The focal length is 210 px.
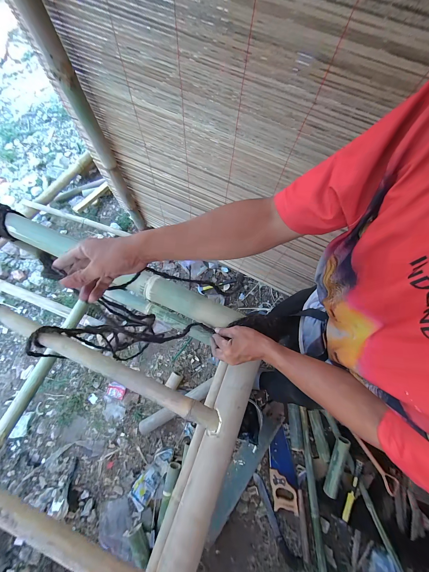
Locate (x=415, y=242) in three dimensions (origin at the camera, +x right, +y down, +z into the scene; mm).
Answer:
(190, -41, 201)

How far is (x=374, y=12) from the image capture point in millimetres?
373

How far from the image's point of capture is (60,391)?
121.2 centimetres

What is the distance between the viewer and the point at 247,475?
3.548 feet

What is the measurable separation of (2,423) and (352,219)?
4.991 feet

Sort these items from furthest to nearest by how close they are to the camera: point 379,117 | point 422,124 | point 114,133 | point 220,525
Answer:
point 220,525
point 114,133
point 379,117
point 422,124

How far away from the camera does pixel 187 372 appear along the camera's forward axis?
1.282 meters

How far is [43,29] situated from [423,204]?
1.037 m

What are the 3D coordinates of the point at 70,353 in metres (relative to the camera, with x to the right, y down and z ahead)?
(-0.344, 0.162, 0.506)

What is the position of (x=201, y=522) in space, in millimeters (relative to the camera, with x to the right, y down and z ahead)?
(-24, 445, 398)

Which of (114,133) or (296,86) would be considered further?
(114,133)

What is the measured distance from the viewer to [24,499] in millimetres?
1042

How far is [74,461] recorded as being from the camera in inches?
44.57

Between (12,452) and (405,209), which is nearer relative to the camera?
(405,209)

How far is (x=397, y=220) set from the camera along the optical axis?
0.215 meters

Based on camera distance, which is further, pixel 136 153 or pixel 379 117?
pixel 136 153

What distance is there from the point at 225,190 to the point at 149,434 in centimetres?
133.4

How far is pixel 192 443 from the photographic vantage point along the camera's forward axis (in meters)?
1.021

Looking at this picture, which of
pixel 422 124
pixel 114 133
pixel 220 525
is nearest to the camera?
pixel 422 124

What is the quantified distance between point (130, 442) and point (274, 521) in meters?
0.826

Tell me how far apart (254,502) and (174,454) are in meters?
0.461

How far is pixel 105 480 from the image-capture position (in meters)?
1.116

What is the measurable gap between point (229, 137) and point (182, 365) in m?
1.171
